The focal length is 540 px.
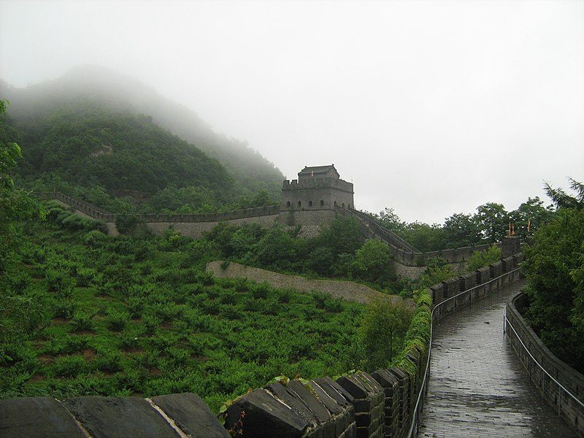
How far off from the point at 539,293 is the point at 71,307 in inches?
852

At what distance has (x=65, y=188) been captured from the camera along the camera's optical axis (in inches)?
2394

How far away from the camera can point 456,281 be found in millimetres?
21219

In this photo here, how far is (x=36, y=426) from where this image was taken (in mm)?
1979

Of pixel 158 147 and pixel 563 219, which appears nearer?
pixel 563 219

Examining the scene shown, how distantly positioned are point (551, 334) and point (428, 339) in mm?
2762

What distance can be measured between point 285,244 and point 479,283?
19.7m

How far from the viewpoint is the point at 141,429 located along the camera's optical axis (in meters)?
2.32

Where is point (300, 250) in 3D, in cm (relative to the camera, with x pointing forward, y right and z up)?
(4066, 64, -235)

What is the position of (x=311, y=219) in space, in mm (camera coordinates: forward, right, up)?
(47719, 1722, -32)

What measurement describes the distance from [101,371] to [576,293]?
16.4 m

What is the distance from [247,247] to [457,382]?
3164 centimetres

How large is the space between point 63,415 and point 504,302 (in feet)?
71.4

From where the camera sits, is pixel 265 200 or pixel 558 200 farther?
pixel 265 200

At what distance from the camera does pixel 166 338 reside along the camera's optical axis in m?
24.5

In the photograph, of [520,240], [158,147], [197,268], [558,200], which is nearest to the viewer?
[558,200]

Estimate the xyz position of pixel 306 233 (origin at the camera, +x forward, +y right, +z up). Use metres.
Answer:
(46.81, 1.31, -1.24)

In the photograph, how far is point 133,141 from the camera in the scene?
7744 centimetres

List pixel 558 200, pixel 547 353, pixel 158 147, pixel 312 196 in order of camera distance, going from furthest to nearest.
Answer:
1. pixel 158 147
2. pixel 312 196
3. pixel 558 200
4. pixel 547 353

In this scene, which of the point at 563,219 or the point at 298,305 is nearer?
the point at 563,219

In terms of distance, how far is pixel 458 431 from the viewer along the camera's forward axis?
8.09m

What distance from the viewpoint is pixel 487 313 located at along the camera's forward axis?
1952 cm

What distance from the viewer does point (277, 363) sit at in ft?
73.1
